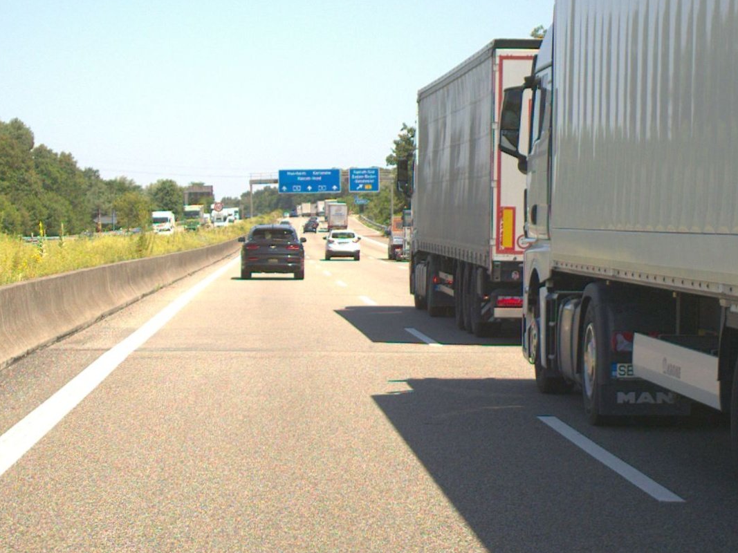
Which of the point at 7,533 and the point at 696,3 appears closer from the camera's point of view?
the point at 7,533

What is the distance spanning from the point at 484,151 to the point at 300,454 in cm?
2019

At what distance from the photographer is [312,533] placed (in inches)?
465

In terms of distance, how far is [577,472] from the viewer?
14908mm

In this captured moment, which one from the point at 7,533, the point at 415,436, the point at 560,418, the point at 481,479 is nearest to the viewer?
the point at 7,533

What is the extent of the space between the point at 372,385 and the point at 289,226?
49933 millimetres

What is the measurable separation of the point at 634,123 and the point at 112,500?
568 cm

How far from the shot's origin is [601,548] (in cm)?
1141

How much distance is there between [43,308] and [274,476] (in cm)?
1517

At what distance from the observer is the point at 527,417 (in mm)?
19198

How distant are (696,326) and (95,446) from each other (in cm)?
424

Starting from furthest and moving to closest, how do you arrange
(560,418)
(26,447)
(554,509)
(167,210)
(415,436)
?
(167,210) > (560,418) > (415,436) > (26,447) > (554,509)

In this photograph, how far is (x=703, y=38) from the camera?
1438 cm

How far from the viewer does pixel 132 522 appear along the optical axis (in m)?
12.2

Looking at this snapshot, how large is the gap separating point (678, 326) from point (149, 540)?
19.7 feet

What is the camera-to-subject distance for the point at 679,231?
1509cm

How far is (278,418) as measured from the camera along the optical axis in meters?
18.8

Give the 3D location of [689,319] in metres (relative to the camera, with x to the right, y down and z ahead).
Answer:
(2.23, 0.29, 16.59)

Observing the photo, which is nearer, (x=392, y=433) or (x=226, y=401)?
(x=392, y=433)

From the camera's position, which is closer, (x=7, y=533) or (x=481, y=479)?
(x=7, y=533)

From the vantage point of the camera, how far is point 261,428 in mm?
17993

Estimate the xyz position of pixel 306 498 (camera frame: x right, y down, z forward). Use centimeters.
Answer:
(-35, 124, 1330)

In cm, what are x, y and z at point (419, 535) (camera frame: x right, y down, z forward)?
(25, 127, 1173)
